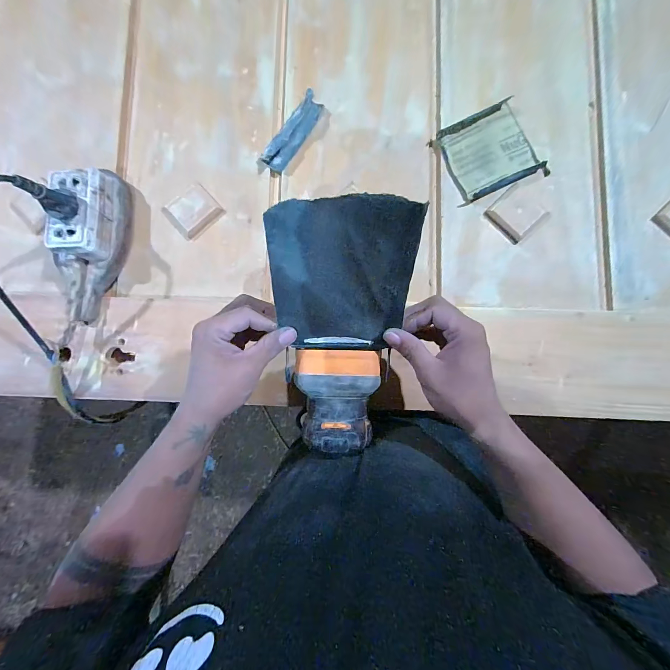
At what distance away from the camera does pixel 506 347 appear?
15.66 inches

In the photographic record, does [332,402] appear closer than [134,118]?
Yes

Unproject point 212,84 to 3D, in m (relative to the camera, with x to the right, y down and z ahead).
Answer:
(-0.180, -0.368, 0.459)

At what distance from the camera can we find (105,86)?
0.473 m

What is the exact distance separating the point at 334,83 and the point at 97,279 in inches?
16.76

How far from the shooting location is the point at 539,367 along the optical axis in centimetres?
38.6

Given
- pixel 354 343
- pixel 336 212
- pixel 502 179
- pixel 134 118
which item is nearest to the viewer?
pixel 336 212

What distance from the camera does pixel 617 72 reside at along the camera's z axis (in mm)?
425

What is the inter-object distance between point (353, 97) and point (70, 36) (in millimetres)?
444

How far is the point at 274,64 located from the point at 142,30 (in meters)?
0.213

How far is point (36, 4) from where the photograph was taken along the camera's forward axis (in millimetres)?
478

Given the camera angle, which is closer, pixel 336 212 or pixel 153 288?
pixel 336 212

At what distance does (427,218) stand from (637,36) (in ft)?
1.242

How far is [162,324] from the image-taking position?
41.5cm

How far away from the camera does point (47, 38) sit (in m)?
0.476

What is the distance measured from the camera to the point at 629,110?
0.419 meters

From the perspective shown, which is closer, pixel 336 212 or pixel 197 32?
pixel 336 212

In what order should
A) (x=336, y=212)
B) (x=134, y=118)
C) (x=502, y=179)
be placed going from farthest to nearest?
(x=134, y=118) → (x=502, y=179) → (x=336, y=212)

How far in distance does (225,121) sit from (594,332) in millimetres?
573

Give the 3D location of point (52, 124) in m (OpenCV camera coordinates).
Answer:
(-0.425, -0.315, 0.468)

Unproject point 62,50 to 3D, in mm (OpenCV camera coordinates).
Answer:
(-415, -434, 475)

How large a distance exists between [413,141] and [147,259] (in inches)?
15.98

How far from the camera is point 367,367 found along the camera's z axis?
11.75 inches
